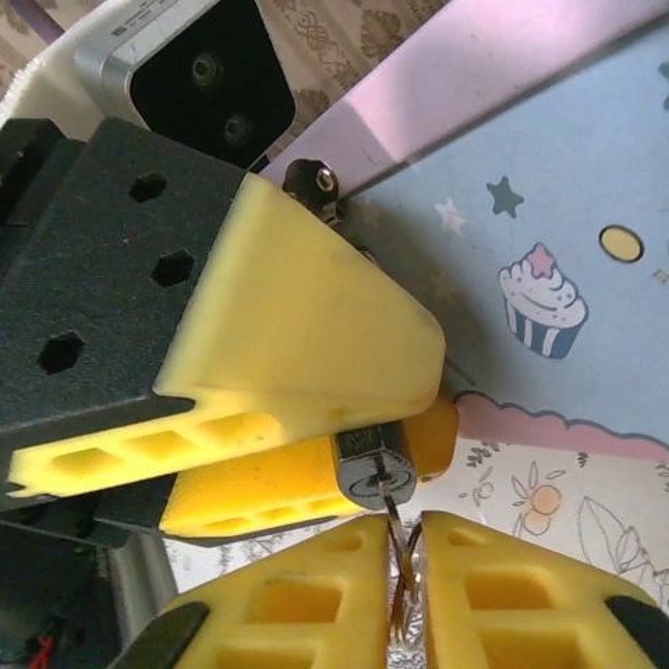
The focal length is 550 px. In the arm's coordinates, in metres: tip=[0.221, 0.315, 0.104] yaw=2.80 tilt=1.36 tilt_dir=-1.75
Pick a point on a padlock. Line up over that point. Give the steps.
Padlock: pixel (371, 471)
Going straight down, the gripper lands at: (405, 541)
Gap right in the picture ~ 0.004 m
Gap up in the picture ~ 0.005 m
Picture right, in the arm's axes = (cos(yaw), sin(yaw)) = (cos(2.80), sin(2.80)) = (-0.942, 0.335)
Picture up, in the arm's axes = (-sin(yaw), cos(yaw)) = (-0.335, -0.942)
Move = gap right * picture right + gap up * picture up = 0.004 * (-0.942, 0.335) + 0.005 * (-0.335, -0.942) = (-0.005, -0.003) m
New position = tip + move = (0.221, 0.315) + (-0.005, -0.003) = (0.216, 0.312) m
Length of the move = sqrt((-0.005)**2 + (-0.003)**2) = 0.006 m
Already lined up (within 0.02 m)? 0.006 < 0.02, so yes
